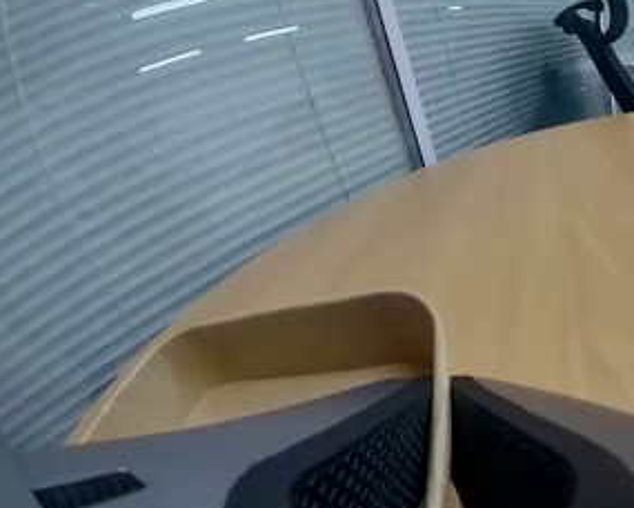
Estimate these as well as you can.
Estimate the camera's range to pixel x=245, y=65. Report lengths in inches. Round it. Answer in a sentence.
The estimated depth of pixel x=245, y=65 from the camera is 18 in.

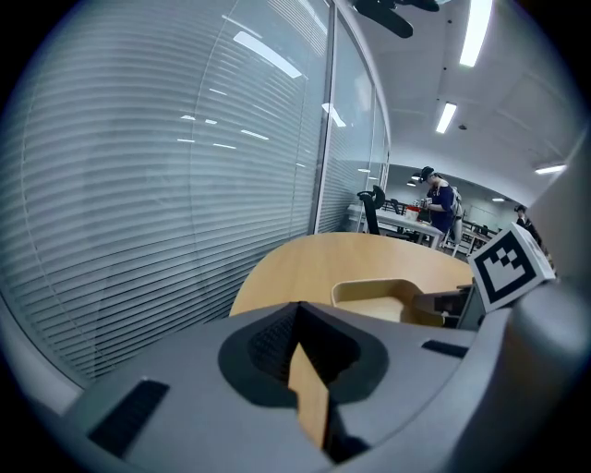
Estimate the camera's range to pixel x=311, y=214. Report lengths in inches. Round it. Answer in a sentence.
The estimated depth of pixel x=311, y=214 from the camera is 27 in.

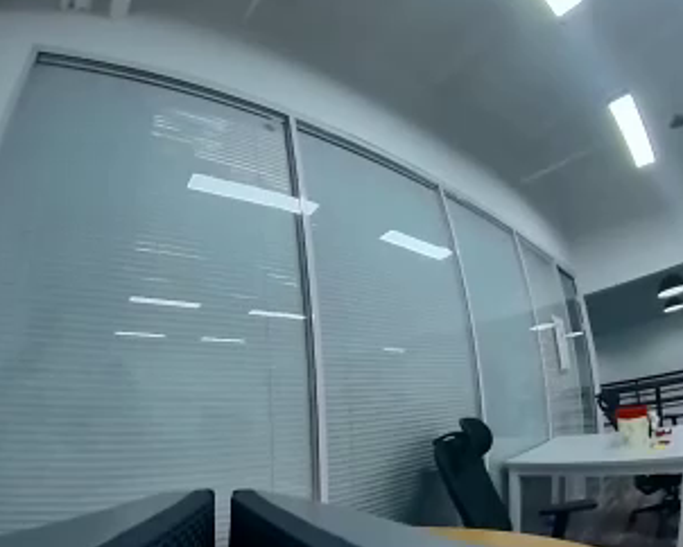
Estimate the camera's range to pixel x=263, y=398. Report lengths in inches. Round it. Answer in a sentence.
The estimated depth of pixel x=263, y=398 from the camera is 37 in.

